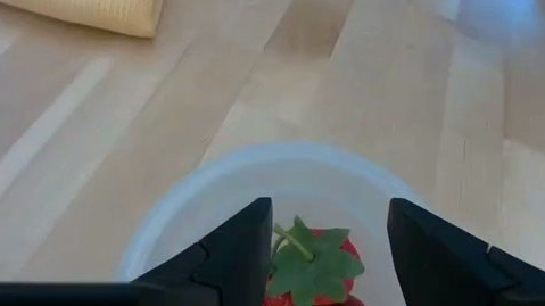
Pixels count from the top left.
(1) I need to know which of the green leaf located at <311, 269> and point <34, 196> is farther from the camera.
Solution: Point <34, 196>
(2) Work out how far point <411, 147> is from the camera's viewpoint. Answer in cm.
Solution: 24.3 cm
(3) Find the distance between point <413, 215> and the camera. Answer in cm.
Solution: 8.9 cm
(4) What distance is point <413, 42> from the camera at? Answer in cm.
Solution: 30.0 cm
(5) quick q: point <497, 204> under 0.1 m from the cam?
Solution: No
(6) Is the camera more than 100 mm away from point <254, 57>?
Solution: Yes
